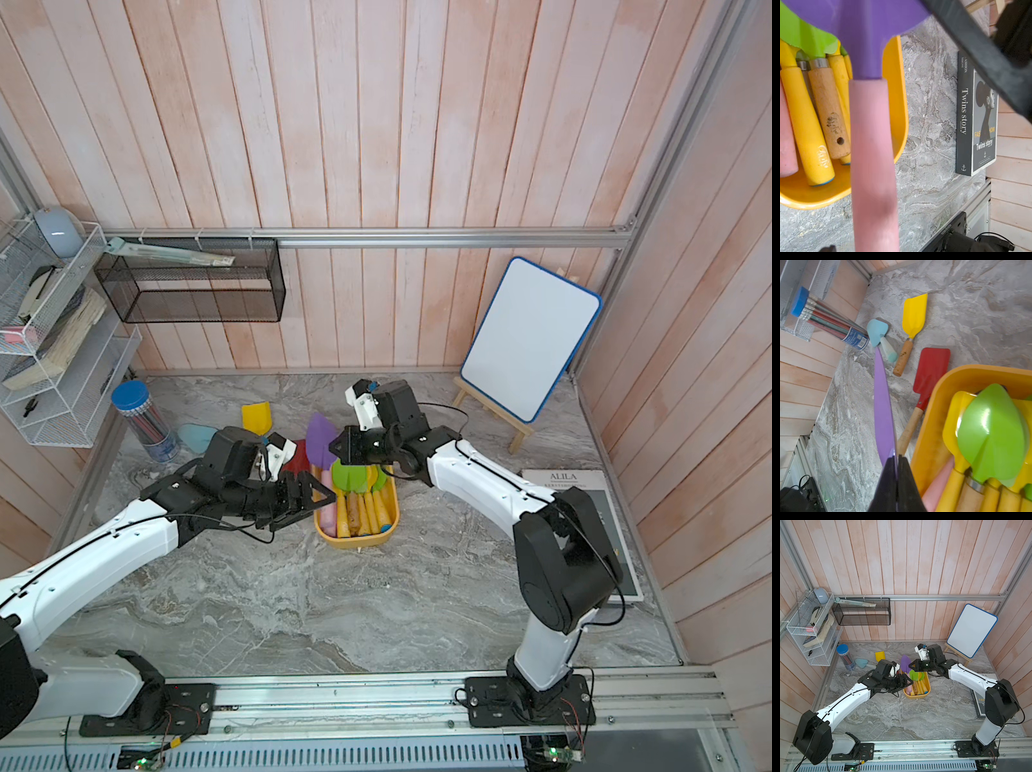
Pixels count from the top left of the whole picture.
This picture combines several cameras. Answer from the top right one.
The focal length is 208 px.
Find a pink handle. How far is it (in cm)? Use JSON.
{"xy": [872, 171], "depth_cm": 8.6}
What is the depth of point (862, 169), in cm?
8.6
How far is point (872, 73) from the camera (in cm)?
7.7
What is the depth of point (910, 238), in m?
0.39
